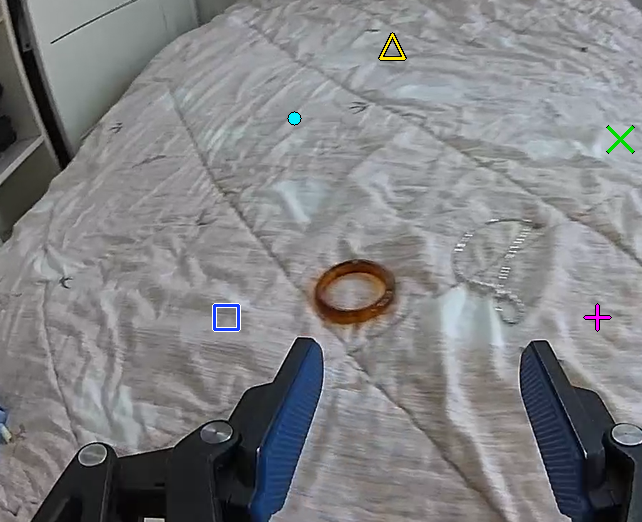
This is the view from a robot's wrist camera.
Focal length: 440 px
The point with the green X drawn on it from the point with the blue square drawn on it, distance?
About 600 mm.

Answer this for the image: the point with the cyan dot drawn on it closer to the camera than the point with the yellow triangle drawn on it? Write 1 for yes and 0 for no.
1

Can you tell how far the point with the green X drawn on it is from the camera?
About 532 mm.

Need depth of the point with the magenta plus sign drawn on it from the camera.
About 334 mm.

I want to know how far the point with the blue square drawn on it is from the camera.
About 404 mm.

